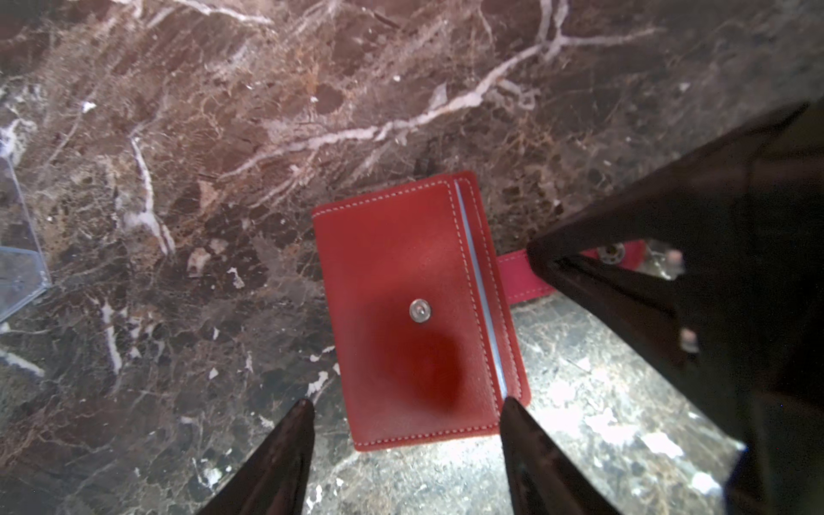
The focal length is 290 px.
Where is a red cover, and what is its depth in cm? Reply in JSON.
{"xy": [419, 372], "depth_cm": 12.4}
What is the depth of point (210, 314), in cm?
16.1
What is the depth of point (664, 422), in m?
0.125
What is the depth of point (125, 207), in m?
0.173
